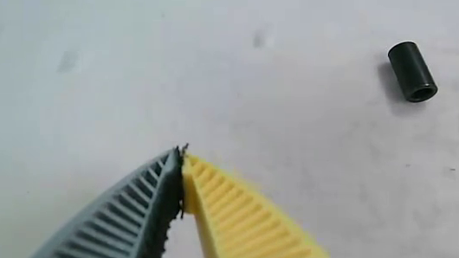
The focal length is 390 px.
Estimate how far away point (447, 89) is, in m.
0.234
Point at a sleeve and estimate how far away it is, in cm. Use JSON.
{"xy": [413, 73], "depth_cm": 23.0}
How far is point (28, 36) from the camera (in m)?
0.323
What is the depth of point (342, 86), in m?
0.248
